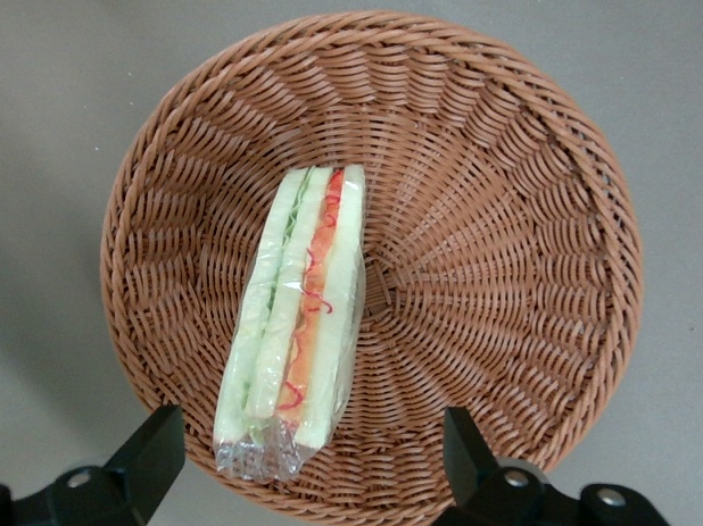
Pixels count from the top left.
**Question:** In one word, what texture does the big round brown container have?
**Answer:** Woven

**Question:** From where the camera stands, is the spot at pixel (258, 46) or the basket located at (506, 219) closer?
**Answer:** The spot at pixel (258, 46)

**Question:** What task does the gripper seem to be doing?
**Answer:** Picking up or placing a wrapped sandwich

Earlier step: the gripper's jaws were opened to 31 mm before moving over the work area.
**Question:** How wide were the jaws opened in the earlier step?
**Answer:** 31 mm

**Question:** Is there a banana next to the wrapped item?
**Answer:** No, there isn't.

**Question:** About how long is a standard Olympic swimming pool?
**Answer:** A standard Olympic swimming pool is 50 metres long.

